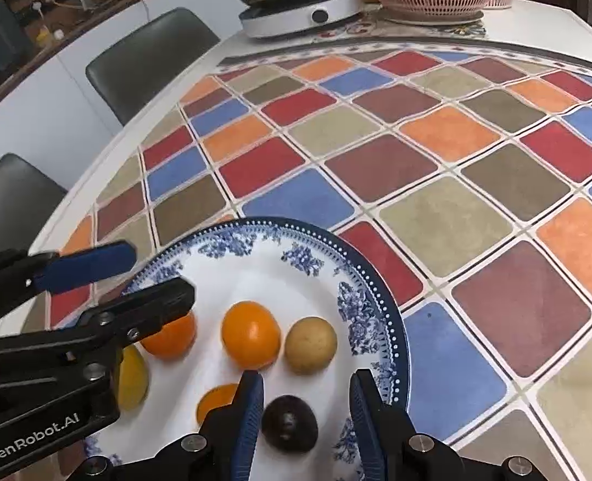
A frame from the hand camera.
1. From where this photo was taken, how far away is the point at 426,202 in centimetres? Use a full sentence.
The estimated depth of the point at 426,202 from the camera is 22.0 centimeters.
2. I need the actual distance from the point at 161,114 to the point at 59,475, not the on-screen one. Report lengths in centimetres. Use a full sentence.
Taking depth into account, the point at 161,114 and the point at 59,475 are 49.7 centimeters apart.
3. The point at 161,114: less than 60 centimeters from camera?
Yes
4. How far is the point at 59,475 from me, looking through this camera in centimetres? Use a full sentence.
In this image, the depth of the point at 59,475 is roughly 16.3 centimeters.
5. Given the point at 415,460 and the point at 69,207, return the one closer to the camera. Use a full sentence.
Weighing the point at 415,460 against the point at 69,207 for camera distance, the nearer is the point at 415,460.
